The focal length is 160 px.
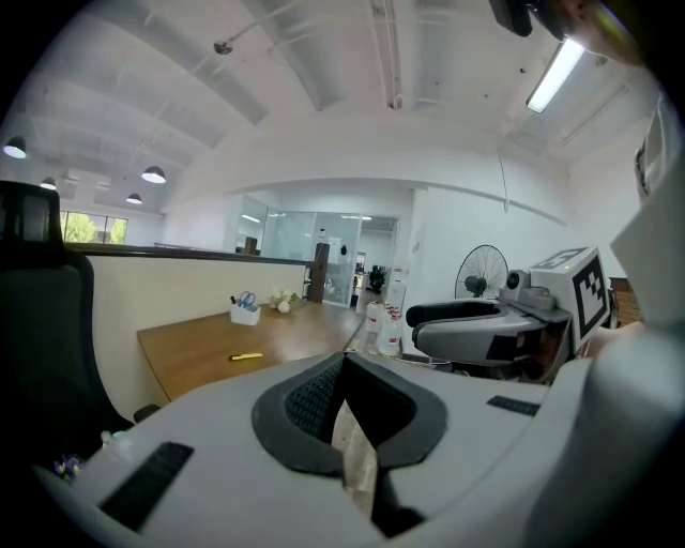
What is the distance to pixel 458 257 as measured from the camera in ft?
5.131

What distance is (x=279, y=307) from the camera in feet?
2.798

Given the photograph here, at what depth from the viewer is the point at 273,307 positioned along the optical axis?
88.9cm

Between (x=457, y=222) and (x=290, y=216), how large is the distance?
157.01 inches

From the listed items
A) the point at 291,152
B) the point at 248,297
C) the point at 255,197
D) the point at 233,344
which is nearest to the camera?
the point at 233,344

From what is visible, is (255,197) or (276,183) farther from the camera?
(255,197)

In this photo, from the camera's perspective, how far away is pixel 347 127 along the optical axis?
191.1 centimetres

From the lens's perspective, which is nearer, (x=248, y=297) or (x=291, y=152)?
(x=248, y=297)

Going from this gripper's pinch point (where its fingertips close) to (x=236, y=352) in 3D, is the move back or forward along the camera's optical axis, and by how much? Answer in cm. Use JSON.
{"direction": "forward", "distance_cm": 31.6}

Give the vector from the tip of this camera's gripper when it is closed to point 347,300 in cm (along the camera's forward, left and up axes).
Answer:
(390.0, -8.5, -61.3)

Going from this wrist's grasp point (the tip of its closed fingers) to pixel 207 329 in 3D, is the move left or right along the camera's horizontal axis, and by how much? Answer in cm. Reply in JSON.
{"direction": "left", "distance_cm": 53.7}

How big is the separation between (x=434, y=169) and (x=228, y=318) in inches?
95.66

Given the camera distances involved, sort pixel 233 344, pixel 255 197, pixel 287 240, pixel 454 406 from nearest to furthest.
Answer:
pixel 454 406, pixel 233 344, pixel 255 197, pixel 287 240

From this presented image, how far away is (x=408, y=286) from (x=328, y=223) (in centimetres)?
258.0

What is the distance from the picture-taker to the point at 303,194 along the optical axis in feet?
12.843

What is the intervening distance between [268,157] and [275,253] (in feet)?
8.531

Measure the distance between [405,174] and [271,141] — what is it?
7.855 feet

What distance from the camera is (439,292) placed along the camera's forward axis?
5.375 ft

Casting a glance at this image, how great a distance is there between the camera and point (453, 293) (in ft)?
5.222

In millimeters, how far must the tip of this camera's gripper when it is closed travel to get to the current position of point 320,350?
500

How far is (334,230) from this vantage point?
13.106ft

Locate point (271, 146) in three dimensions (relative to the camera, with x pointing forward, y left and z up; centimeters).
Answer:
(225.8, 126.6, 224.3)

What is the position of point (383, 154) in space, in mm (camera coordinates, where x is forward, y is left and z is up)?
(1793, -522, 1553)

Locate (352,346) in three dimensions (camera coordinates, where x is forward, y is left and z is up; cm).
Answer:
(203.8, -12.1, -96.6)

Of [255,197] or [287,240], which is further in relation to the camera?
[287,240]

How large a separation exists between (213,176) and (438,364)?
5.308 meters

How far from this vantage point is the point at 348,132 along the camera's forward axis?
6.262ft
